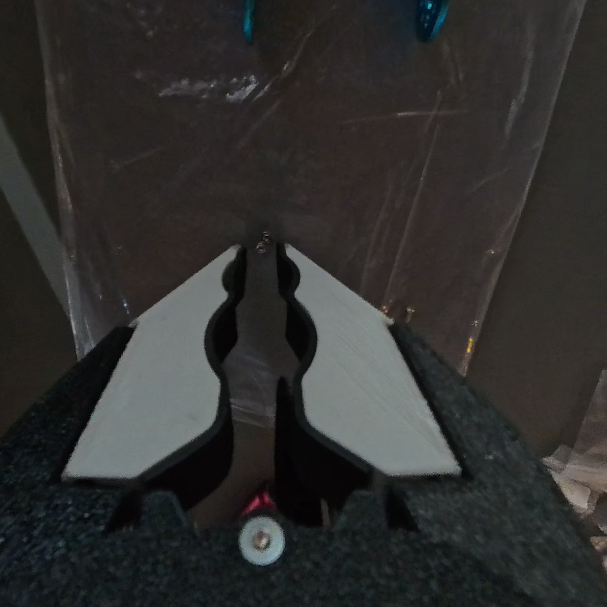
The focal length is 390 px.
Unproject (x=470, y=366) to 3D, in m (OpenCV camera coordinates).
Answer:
(0.072, 0.027, 0.183)

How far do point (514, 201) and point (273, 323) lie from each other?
0.104 metres

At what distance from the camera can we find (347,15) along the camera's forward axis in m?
0.126

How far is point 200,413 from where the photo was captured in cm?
7.2

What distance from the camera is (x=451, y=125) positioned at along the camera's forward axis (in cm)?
14.3

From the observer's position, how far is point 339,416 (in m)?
0.074

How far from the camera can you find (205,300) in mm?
102

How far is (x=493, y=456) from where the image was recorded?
0.070 meters

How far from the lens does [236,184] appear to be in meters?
0.145

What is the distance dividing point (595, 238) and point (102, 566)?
0.187 m

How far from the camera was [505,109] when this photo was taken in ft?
0.464

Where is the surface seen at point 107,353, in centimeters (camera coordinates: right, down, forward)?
(-4.4, 1.1, 8.3)

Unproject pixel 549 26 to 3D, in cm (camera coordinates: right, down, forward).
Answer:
(7.8, -9.0, 13.2)

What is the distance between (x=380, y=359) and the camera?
88 mm
